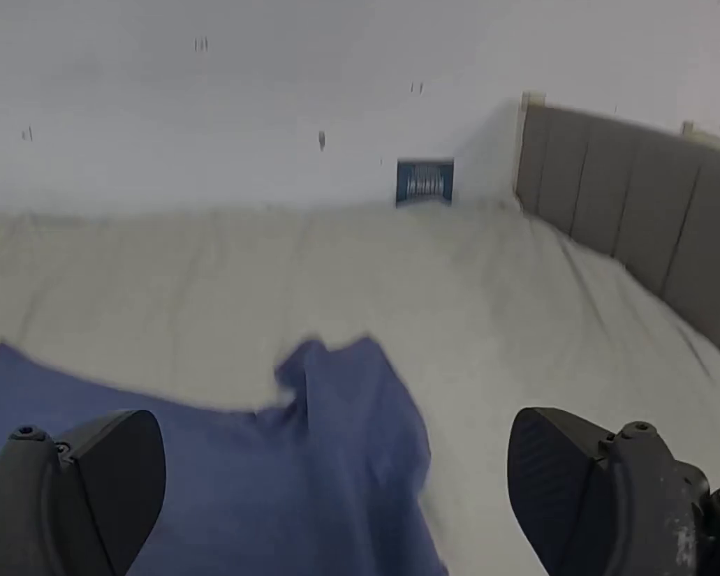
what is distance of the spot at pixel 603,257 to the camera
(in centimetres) About 69.8 centimetres
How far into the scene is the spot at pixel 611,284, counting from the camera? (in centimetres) About 62.0 centimetres
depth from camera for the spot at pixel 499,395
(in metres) About 0.460 metres
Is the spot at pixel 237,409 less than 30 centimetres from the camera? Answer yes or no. No
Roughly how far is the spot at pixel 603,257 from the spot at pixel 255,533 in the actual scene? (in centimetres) About 74.5 centimetres
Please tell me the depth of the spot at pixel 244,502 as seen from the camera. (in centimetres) About 33.6 centimetres
